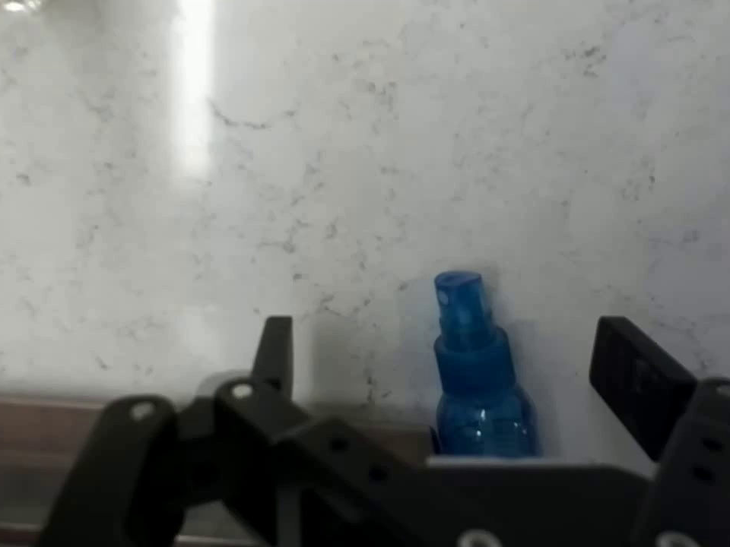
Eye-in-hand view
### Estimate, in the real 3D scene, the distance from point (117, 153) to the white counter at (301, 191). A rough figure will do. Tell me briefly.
Estimated: 58 mm.

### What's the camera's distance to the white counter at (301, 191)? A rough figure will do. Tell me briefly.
Somewhere near 175 mm.

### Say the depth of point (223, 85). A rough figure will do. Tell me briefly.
164 mm.

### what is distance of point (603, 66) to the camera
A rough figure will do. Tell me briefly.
About 164 mm from the camera.

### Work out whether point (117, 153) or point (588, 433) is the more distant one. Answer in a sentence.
Point (588, 433) is further.

